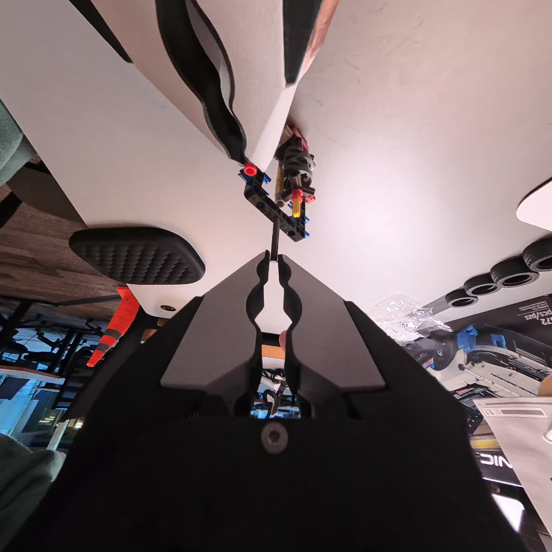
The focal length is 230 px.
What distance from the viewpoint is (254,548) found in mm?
37

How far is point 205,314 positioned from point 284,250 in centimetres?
25.0

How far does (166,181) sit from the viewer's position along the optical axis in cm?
24.4

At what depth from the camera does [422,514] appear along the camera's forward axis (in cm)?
4.0

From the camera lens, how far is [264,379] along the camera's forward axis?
2.518 feet

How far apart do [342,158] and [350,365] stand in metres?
0.196

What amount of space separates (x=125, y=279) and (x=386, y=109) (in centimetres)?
42.9

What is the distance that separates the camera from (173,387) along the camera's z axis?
63 mm

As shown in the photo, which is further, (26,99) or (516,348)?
(516,348)

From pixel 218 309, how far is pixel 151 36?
0.093 meters

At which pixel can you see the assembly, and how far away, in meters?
(277,209), 0.154 meters

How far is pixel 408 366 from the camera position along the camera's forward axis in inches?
2.72

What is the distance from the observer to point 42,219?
144.8cm

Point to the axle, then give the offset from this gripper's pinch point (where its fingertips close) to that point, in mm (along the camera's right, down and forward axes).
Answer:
(276,238), offset (0, -10, 0)

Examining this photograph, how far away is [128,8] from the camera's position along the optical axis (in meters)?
0.068

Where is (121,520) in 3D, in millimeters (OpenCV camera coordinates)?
(-26, 41, 39)

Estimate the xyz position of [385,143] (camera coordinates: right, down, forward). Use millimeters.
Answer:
(92, -111, 194)

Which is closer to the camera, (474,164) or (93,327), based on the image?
(474,164)

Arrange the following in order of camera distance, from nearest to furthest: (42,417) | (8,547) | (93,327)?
(8,547) → (93,327) → (42,417)
